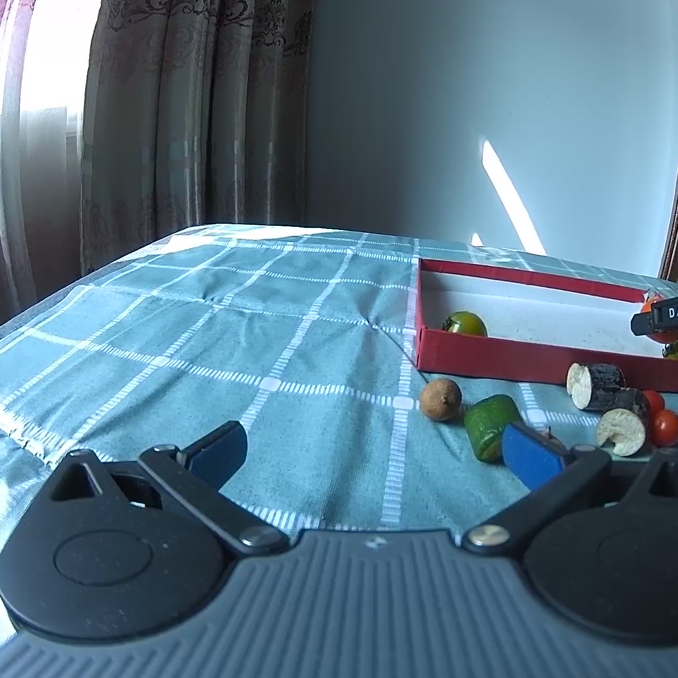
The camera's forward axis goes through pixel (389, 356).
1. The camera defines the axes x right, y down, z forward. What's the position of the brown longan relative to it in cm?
(3.8, 4.0, 22.0)
